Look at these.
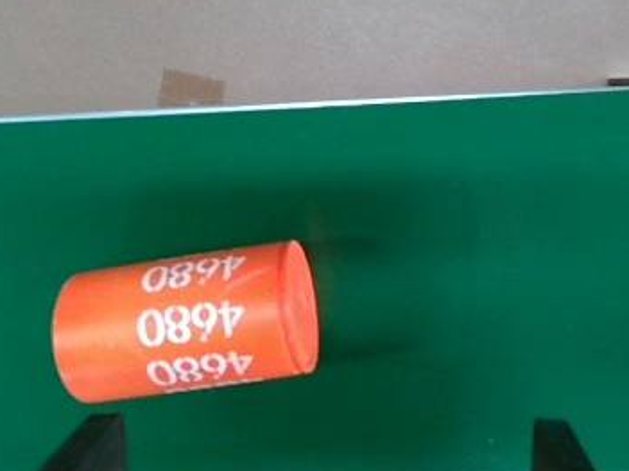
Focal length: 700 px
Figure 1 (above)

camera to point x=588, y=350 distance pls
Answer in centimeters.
25.4cm
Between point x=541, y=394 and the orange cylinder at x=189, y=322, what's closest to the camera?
the orange cylinder at x=189, y=322
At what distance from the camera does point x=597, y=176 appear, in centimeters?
23.9cm
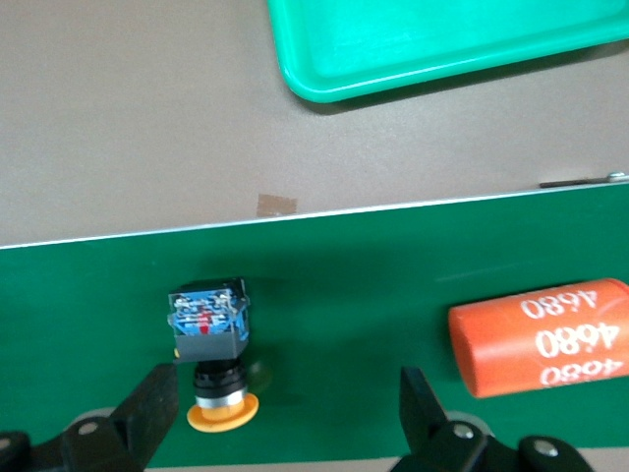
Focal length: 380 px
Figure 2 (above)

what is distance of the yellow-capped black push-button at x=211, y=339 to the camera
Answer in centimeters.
18.5cm
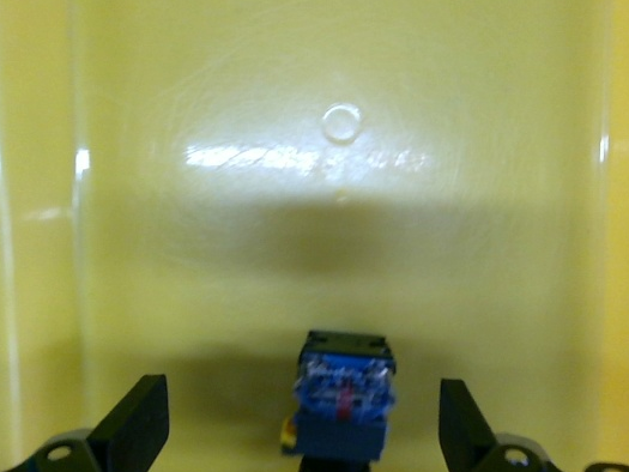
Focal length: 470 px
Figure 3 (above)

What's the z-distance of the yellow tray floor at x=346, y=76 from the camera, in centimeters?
18.4cm
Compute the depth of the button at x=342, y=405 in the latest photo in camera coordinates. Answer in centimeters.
17.1cm
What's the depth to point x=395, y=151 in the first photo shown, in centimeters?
24.5cm
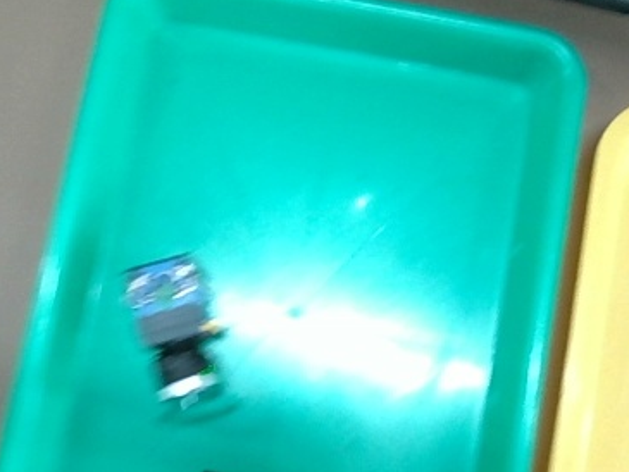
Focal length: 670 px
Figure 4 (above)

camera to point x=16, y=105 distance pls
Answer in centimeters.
36.9cm
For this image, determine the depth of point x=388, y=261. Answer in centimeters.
35.5cm
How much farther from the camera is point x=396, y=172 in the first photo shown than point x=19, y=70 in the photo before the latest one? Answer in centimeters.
7.8cm
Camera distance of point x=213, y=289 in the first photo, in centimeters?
20.4cm
